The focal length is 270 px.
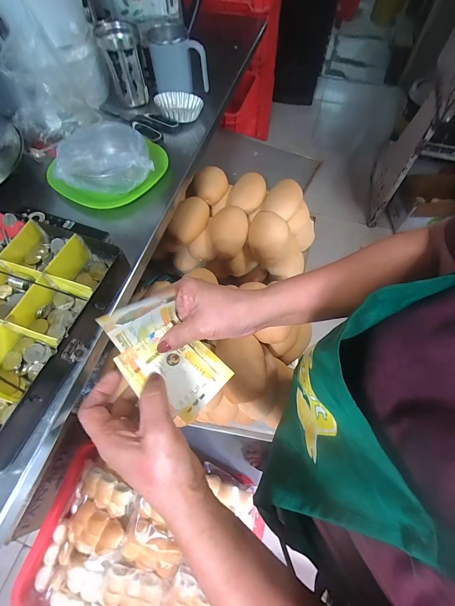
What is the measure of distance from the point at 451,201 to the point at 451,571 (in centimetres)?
167.6

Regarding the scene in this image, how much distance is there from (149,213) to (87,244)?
154mm

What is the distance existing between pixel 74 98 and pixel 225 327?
20.83 inches

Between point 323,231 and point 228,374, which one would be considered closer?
point 228,374

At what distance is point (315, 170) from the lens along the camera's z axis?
998 millimetres

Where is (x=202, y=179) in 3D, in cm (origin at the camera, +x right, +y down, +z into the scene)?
(-6.3, -30.5, 67.9)

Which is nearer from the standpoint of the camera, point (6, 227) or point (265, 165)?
point (6, 227)

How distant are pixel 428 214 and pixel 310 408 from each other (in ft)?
4.763

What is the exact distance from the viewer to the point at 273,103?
79.95 inches

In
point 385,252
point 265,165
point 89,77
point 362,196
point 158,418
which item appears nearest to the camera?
point 158,418

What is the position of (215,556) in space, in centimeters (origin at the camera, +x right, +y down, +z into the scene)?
(-0.8, 17.9, 19.3)

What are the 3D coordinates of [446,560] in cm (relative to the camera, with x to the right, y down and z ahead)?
(9.7, 11.5, 12.2)

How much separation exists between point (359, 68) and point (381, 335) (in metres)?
2.570

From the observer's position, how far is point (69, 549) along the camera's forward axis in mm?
644

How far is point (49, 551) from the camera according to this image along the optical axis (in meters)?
0.646

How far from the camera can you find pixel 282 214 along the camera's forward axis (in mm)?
724

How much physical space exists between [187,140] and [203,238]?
210mm

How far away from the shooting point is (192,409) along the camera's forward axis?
0.264m

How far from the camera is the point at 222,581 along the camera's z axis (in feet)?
0.619

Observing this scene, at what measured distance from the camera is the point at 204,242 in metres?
0.665

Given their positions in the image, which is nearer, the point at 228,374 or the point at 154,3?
the point at 228,374

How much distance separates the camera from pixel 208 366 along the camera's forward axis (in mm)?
282

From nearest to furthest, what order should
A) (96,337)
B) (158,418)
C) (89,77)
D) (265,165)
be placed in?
(158,418), (96,337), (89,77), (265,165)
